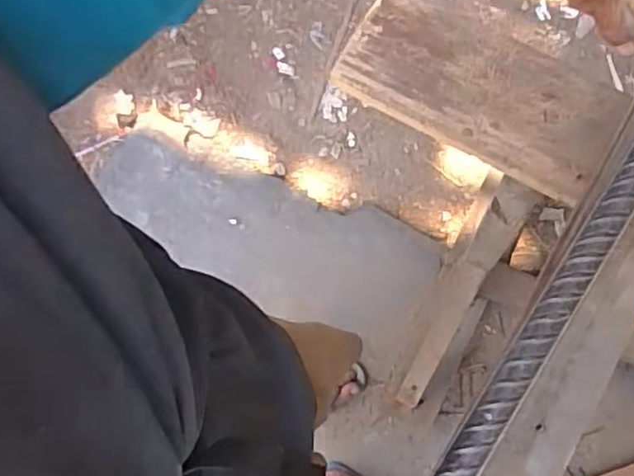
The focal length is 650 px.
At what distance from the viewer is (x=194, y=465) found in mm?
388

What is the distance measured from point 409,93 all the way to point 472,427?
36.2cm

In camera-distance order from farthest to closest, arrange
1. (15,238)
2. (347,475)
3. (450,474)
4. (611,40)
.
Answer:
(347,475), (611,40), (450,474), (15,238)

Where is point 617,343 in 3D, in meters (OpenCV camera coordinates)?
(0.231, 0.081, 0.467)

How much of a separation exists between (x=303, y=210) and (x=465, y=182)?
13.72 inches

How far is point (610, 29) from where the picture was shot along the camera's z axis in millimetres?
488

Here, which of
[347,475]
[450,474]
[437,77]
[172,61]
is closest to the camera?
[450,474]

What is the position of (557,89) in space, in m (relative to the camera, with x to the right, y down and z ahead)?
(0.242, -0.150, 0.632)

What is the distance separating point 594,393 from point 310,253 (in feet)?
3.132

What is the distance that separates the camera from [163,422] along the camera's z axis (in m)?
0.339

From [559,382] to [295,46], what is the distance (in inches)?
47.23

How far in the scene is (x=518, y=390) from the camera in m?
0.415

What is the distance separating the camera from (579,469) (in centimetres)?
118.6

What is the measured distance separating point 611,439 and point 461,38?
3.006 feet

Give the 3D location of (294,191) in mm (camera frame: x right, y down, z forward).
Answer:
(-40, -97, 1425)

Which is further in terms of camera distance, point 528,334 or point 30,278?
point 528,334

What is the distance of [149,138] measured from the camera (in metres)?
1.495

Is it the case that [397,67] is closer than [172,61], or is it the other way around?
[397,67]

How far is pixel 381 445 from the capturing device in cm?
127.0

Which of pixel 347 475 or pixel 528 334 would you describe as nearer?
pixel 528 334

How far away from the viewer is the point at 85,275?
276 millimetres

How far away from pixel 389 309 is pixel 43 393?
1.103 meters

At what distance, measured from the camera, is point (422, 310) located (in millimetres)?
1296
